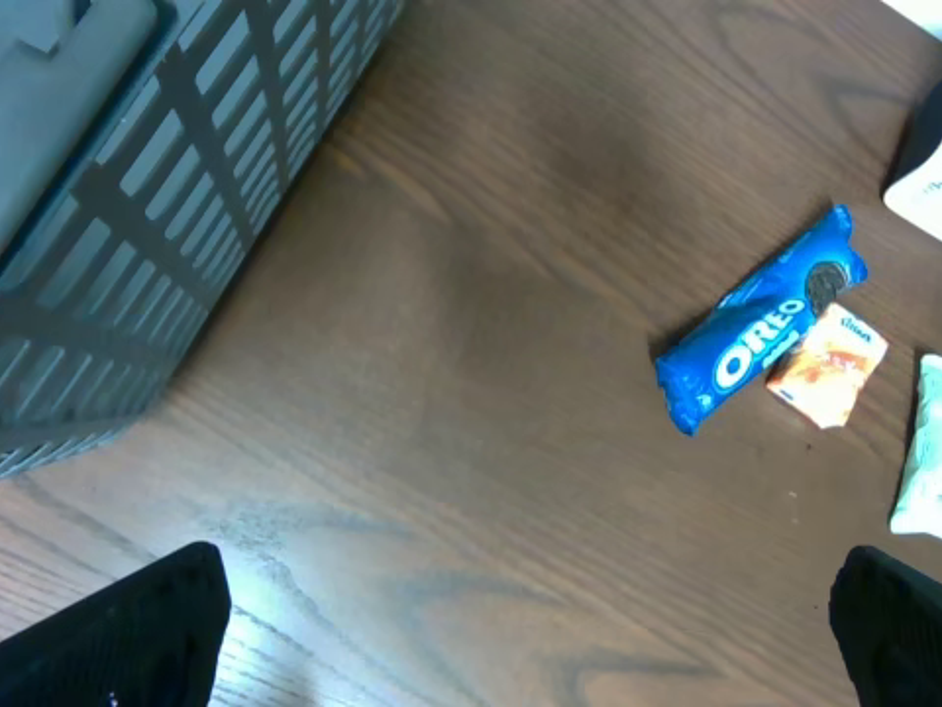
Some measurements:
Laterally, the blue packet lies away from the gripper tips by 15.4 centimeters to the right.
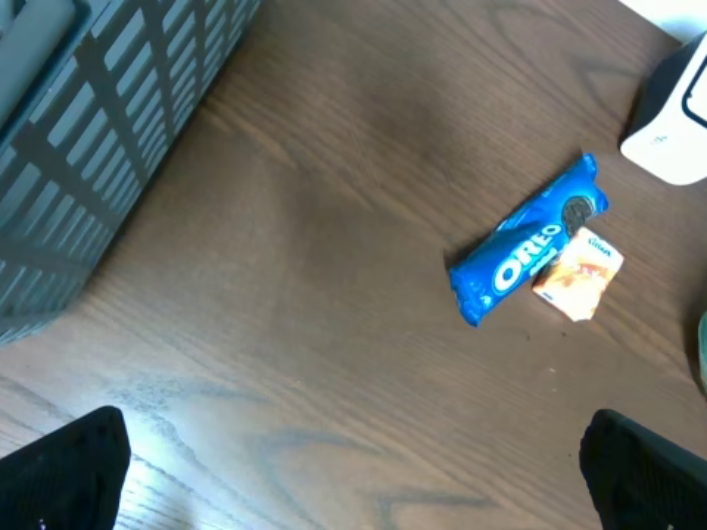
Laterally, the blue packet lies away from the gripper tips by 15.1 centimeters to the right.
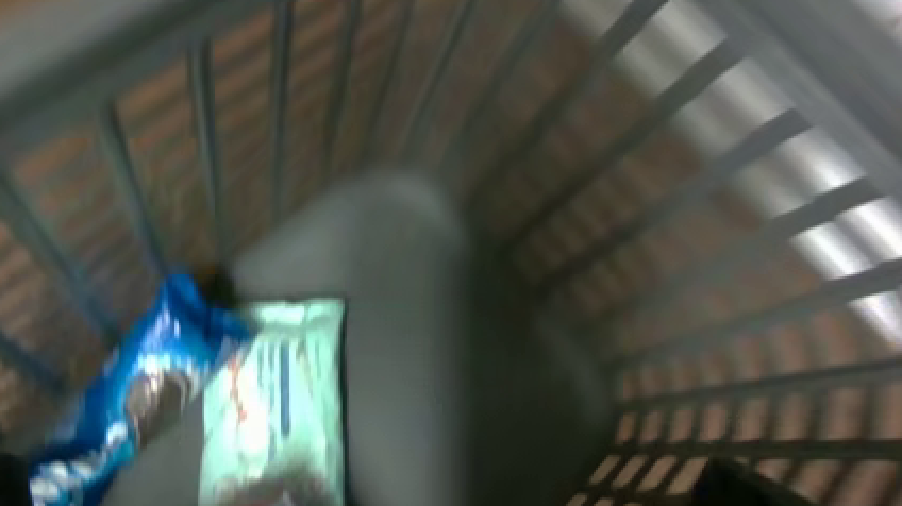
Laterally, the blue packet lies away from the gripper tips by 8.6 centimeters to the left.
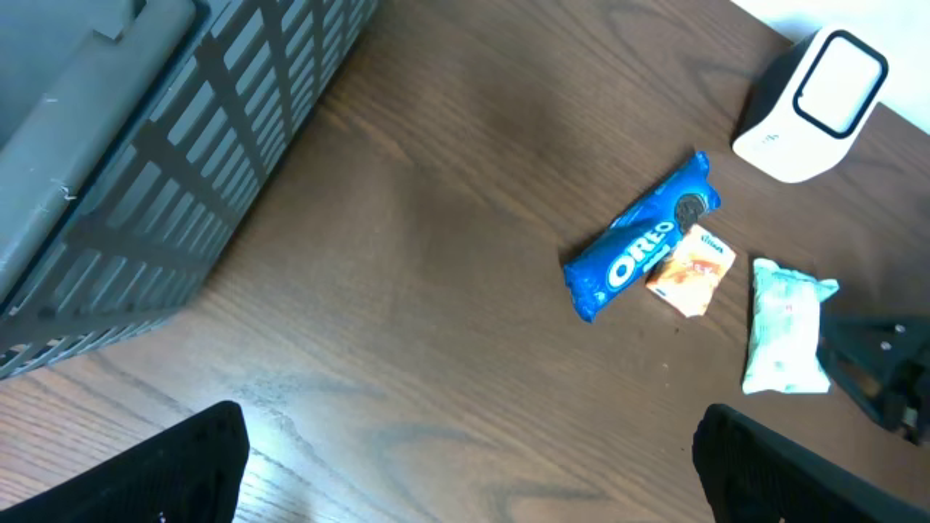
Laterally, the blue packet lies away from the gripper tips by 15.4 centimeters to the right.
